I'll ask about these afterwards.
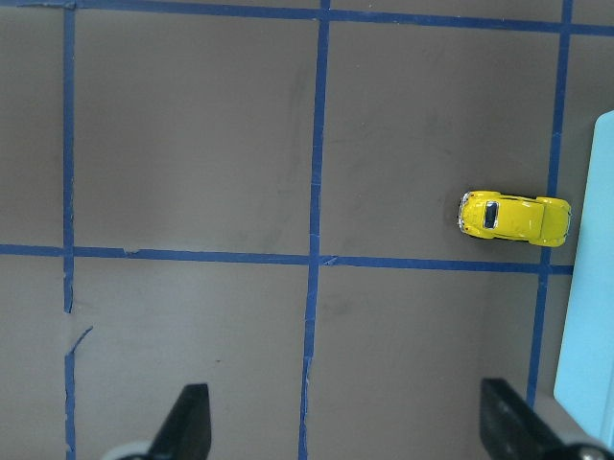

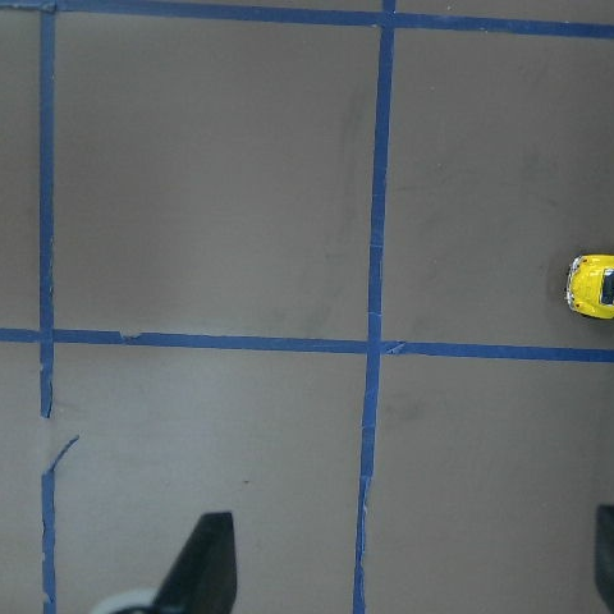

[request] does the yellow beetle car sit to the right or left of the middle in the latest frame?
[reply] right
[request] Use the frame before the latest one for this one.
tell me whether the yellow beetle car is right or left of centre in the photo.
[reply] right
